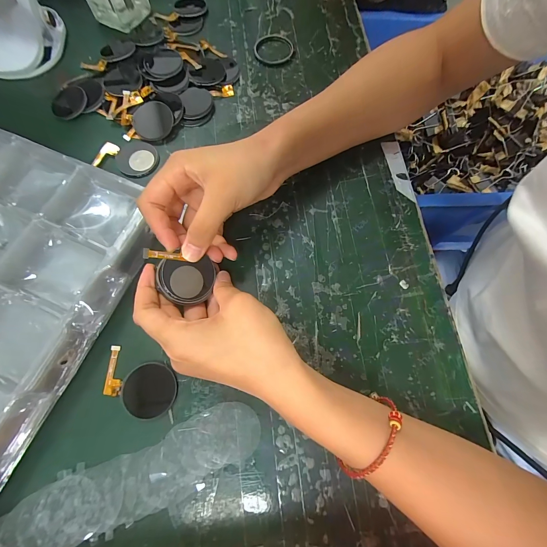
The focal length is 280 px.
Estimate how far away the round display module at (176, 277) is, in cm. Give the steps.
Opposite edges: (143, 248), (209, 297)
Physical span ≈ 6.3 cm
Span in pixels = √((209 - 143)² + (297 - 248)²) = 82 px
Distance from the camera = focal length × physical span / span in pixels = 280 × 6.3 / 82 = 21.5 cm
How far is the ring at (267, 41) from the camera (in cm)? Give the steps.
Opposite edges: (253, 50), (294, 50)
Physical span ≈ 4.9 cm
Span in pixels = 294 - 253 = 41 px
Distance from the camera = focal length × physical span / span in pixels = 280 × 4.9 / 41 = 33.5 cm
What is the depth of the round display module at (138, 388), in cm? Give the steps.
Opposite edges: (106, 371), (175, 398)
Physical span ≈ 5.8 cm
Span in pixels = √((175 - 106)² + (398 - 371)²) = 74 px
Distance from the camera = focal length × physical span / span in pixels = 280 × 5.8 / 74 = 21.9 cm
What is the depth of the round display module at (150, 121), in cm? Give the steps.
Opposite edges: (131, 121), (173, 121)
Physical span ≈ 4.3 cm
Span in pixels = 173 - 131 = 42 px
Distance from the camera = focal length × physical span / span in pixels = 280 × 4.3 / 42 = 28.7 cm
